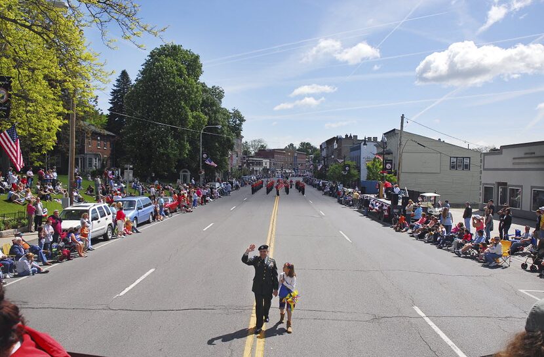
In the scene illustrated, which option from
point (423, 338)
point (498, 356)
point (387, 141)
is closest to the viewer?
point (498, 356)

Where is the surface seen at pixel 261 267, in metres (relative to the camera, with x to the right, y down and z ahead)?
(-0.20, 1.66, 8.11)

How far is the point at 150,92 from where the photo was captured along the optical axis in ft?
156

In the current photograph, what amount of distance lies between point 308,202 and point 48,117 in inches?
1097

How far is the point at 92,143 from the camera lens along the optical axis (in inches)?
2293

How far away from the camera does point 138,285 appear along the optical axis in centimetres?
1091

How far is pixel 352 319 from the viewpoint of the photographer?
851 cm

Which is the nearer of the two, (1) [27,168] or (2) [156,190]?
(2) [156,190]

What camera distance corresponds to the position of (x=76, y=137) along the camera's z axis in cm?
5041

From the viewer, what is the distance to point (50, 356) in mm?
2508

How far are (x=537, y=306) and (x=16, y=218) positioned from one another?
78.0ft

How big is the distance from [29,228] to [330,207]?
25.1m

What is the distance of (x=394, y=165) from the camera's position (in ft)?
202

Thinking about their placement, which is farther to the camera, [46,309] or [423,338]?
[46,309]

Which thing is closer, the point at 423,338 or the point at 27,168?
the point at 423,338

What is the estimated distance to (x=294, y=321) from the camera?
840cm

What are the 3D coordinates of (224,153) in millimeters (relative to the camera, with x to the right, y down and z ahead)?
(-7011, -3675, 64312)

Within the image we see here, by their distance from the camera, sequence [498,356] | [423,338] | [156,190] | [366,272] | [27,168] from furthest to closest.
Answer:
[27,168] → [156,190] → [366,272] → [423,338] → [498,356]

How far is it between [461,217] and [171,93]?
31.8 metres

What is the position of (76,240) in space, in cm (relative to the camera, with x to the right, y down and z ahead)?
(-700, 220, 1559)

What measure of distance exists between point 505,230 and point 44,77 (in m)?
24.3

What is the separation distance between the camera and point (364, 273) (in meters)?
12.8

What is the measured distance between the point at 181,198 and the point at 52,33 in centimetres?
2200
